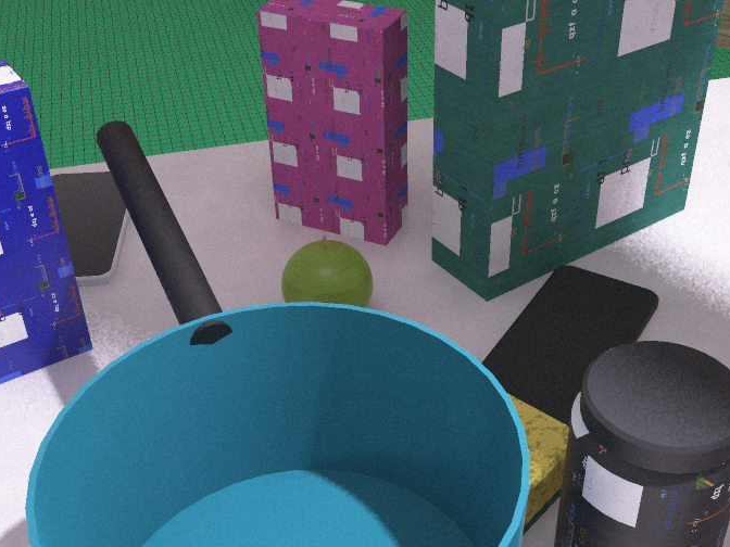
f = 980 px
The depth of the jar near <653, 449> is 39 cm.
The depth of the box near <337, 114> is 68 cm.
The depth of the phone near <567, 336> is 62 cm.
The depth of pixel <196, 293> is 49 cm.
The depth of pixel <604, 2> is 59 cm.
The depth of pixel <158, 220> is 52 cm.
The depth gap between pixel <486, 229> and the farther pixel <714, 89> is 29 cm.
